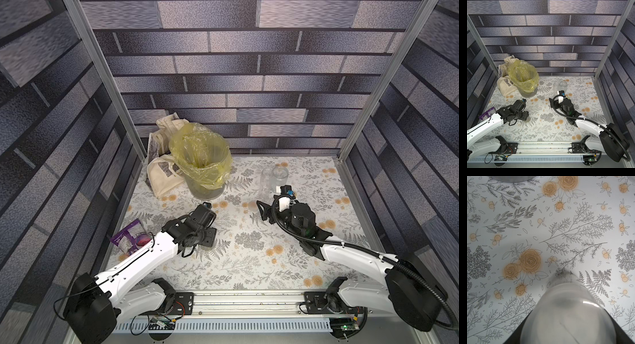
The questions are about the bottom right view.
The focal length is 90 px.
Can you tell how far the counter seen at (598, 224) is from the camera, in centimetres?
Depth: 18.0 centimetres.
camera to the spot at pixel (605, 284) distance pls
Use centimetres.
Somewhere near 17.6 centimetres.
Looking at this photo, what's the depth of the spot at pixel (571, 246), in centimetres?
The depth is 18.8 centimetres.
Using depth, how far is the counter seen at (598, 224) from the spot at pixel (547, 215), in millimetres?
About 107 millimetres, straight-line.
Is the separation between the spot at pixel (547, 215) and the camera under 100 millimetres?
No.
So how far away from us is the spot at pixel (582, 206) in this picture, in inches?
About 7.3 inches from the camera.
